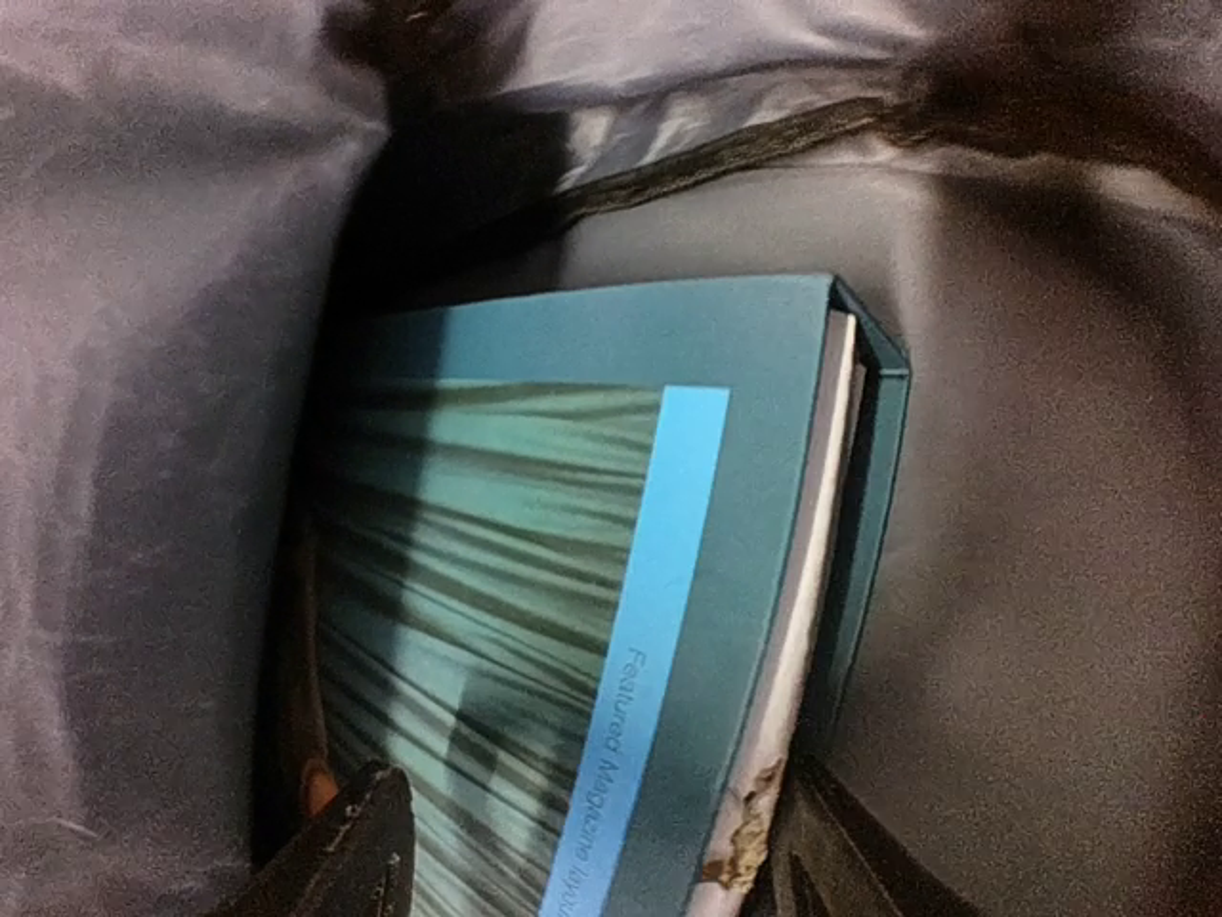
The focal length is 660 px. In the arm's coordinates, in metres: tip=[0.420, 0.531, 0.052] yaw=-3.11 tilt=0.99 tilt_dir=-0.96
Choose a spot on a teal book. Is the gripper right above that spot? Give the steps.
Teal book: at (575, 629)
Going straight down, the gripper lands at: (611, 788)
Offset right in the image ≈ 0.000 m
Offset up in the image ≈ 0.026 m
Image right, in the arm's axes = (cos(yaw), sin(yaw)) = (cos(-3.11), sin(-3.11)) = (-1.000, -0.032)
Image up, in the arm's axes = (-sin(yaw), cos(yaw)) = (0.032, -1.000)
Move = offset right × image right + offset up × image up = 0.000 × (-1.000, -0.032) + 0.026 × (0.032, -1.000) = (0.001, -0.026) m
Target = tip + move = (0.420, 0.531) + (0.001, -0.026) = (0.421, 0.505) m
Distance to move = √(0.001² + (-0.026)²) = 0.026 m
Lined up (within 0.02 m)? 0.026 ≥ 0.02, so no
